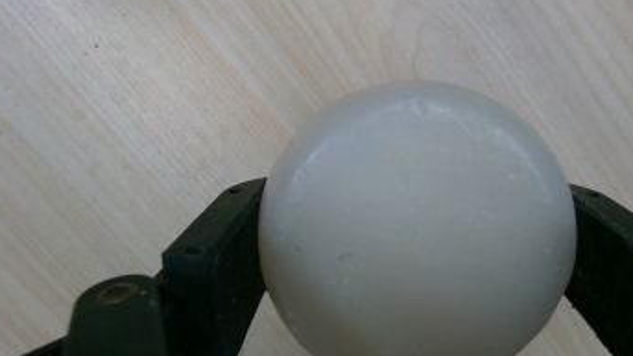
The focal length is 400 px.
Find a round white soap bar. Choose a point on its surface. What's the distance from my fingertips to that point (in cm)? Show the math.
Where the fingertips would meet: at (403, 211), depth ≈ 11.2 cm
Round white soap bar: at (418, 231), depth ≈ 7.6 cm
Ahead = object depth - fingertip depth = 7.6 - 11.2 = -3.6 cm
Right of the fingertips ≈ 0.0 cm
Down from the fingertips ≈ 0.1 cm
Distance = sqrt(ahead^2 + right^2 + down^2) = sqrt((-3.6)^2 + 0.0^2 + 0.1^2) = 3.6 cm
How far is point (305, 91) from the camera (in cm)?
16.1
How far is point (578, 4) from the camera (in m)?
0.16
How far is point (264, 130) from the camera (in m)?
0.16
